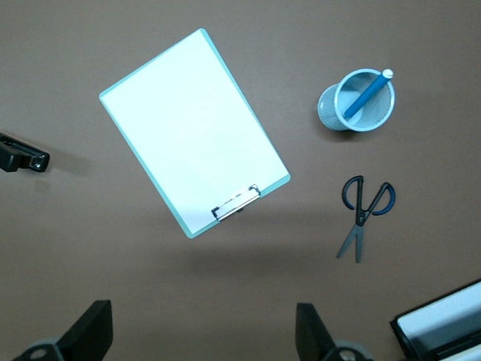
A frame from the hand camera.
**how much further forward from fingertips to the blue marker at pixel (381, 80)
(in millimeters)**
301mm

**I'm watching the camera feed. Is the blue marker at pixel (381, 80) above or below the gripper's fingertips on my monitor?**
above

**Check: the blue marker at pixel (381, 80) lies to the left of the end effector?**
no

